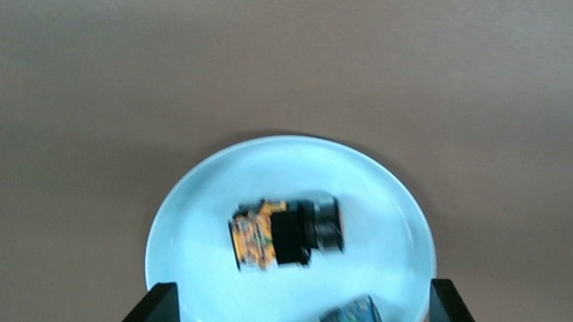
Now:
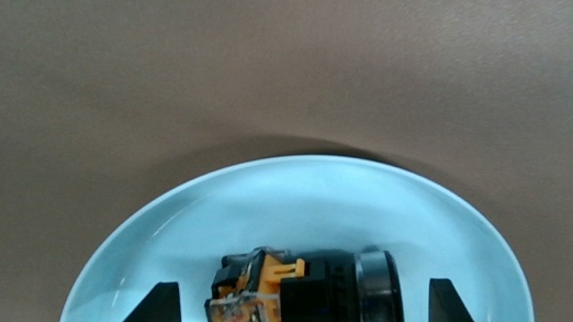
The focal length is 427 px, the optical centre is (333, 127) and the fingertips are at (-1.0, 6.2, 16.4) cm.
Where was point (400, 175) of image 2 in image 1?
[343, 150]
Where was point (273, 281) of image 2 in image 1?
[267, 213]
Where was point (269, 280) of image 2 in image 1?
[265, 212]
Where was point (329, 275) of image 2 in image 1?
[300, 210]
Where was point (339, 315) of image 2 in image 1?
[305, 232]
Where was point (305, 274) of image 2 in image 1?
[286, 209]
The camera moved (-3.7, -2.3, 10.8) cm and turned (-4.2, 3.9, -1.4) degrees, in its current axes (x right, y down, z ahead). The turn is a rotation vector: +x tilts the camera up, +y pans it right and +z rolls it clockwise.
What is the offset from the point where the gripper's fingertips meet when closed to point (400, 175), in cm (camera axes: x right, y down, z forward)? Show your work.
In image 1: (343, 150)
Lens distortion: small
Without the rotation = (343, 150) rotated by (4.2, -3.9, 1.4) degrees = (314, 119)
Disparity in x = 314 - 400 = -86 px
Pixels from centre = 314 - 333 = -19 px
Depth = (focal length * move right - pixels from centre * move ahead) / disparity = (427 * (-3.7) - (-19) * 10.8) / (-86) = (-1579.9 - (-205.2)) / (-86) = -1374.7 / (-86) = 16.0 cm
Right of the camera = (x - centre x) * depth / focal length = (400 - 333) * 16.0 / 427 = 2.5 cm
Down from the camera = (y - centre y) * depth / focal length = (175 - 127) * 16.0 / 427 = 1.8 cm
From the fingertips = (right, down, depth) - fingertips = (2.5, 1.8, 16.0) - (-1.0, 6.2, 16.4) = (3.5, -4.4, -0.4) cm
Between the fingers? no
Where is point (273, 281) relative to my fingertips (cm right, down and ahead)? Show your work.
In image 1: (267, 213)
Lens distortion: small
Without the rotation = (267, 213) rotated by (4.2, -3.9, 1.4) degrees = (236, 180)
Disparity in y = 180 - 281 = -101 px
Pixels from centre = 180 - 127 = 53 px
Depth = (focal length * move down - pixels from centre * move ahead) / disparity = (427 * (-2.3) - 53 * 10.8) / (-101) = (-982.1 - 572.4) / (-101) = -1554.5 / (-101) = 15.4 cm
Right of the camera = (x - centre x) * depth / focal length = (273 - 333) * 15.4 / 427 = -2.2 cm
Down from the camera = (y - centre y) * depth / focal length = (281 - 127) * 15.4 / 427 = 5.6 cm
From the fingertips = (right, down, depth) - fingertips = (-2.2, 5.6, 15.4) - (-1.0, 6.2, 16.4) = (-1.2, -0.6, -1.0) cm
Between the fingers? yes
